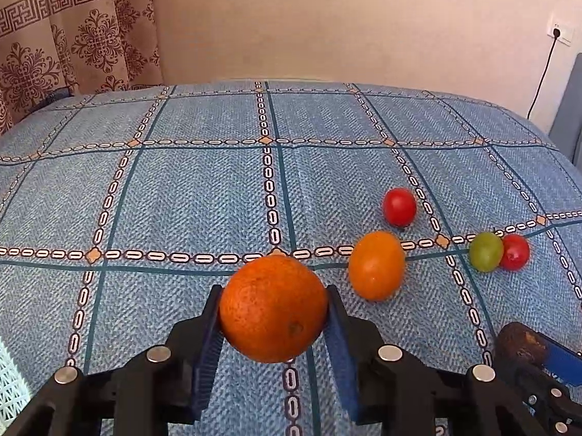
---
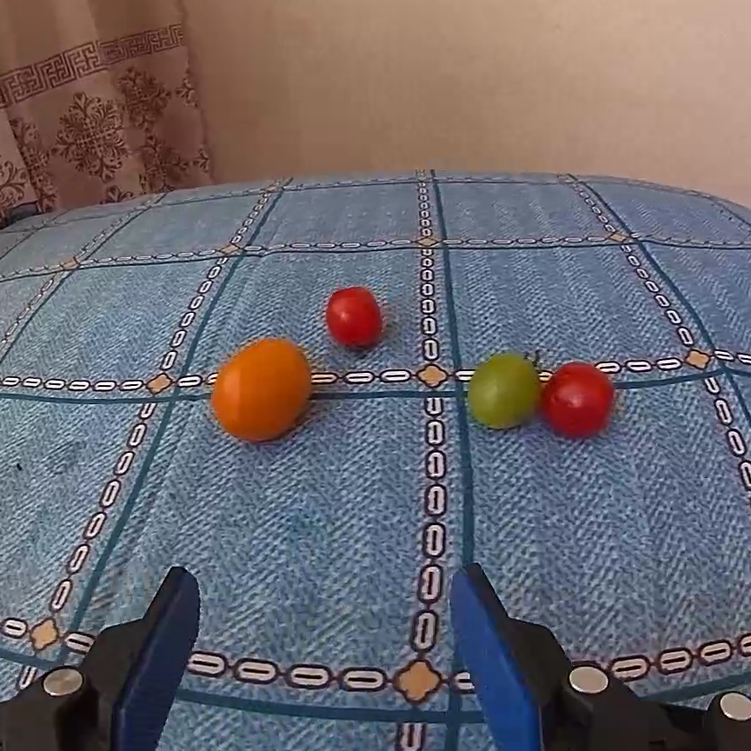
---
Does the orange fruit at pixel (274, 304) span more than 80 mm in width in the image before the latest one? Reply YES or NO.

NO

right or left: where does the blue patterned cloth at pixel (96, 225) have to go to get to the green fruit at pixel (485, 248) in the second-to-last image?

Right

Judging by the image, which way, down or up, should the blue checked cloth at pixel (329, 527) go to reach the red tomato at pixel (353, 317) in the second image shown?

Up

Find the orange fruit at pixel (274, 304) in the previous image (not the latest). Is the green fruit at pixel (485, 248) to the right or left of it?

Right

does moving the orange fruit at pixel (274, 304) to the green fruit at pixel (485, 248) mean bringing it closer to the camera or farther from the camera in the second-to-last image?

Farther

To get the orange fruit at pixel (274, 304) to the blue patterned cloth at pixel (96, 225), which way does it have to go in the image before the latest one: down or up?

Up

